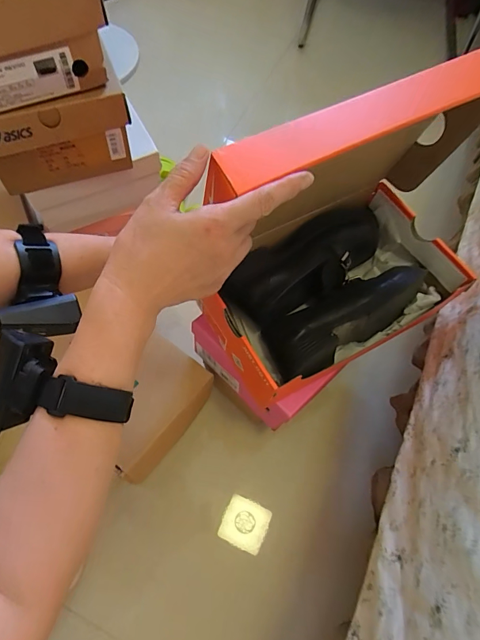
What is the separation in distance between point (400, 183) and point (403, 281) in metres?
0.14

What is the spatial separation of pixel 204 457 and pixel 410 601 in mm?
759

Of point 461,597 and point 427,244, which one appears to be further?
point 427,244

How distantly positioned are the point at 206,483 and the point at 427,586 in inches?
29.24

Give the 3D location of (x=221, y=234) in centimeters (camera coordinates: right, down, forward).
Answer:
(-1.4, -5.9, 26.4)

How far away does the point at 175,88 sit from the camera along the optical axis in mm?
1587

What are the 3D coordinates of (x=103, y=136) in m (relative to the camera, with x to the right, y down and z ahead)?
(-0.183, -0.242, 0.490)

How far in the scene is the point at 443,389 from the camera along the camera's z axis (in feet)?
1.47

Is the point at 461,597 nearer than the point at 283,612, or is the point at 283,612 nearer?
the point at 461,597

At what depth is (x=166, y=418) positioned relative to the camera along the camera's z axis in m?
0.55

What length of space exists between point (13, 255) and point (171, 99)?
1.57m

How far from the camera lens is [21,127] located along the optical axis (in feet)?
1.42

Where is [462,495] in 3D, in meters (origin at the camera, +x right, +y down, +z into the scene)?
(0.192, 0.154, 0.331)

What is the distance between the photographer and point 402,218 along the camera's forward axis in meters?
0.53

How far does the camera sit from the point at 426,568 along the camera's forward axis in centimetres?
32.2

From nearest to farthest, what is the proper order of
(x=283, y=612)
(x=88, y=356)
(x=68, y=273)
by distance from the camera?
(x=88, y=356)
(x=68, y=273)
(x=283, y=612)

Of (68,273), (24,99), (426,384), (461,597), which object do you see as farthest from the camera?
(426,384)

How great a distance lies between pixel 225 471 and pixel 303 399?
0.60 m

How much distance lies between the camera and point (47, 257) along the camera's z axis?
1.070ft

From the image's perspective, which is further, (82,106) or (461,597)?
(82,106)

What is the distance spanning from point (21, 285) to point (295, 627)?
0.76m

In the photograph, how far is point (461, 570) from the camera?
0.29m

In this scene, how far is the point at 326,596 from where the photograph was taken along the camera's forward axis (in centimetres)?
69.3
